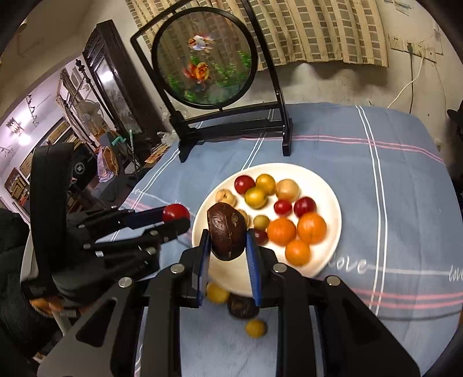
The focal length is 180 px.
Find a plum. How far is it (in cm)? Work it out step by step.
Pixel: (176, 212)
Edge pixels: (162, 213), (188, 211)
Span in the image = sqrt((188 - 162)**2 + (213 - 211)**2) = 26 px
Physical span ~ 2.9 cm
Distance from the camera = focal length * physical span / span in the image = 180 * 2.9 / 26 = 20.1 cm
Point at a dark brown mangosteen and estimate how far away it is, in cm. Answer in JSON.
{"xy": [226, 234], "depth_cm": 11.4}
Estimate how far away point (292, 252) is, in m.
0.222
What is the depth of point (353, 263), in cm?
19.7
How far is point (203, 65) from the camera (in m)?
0.369
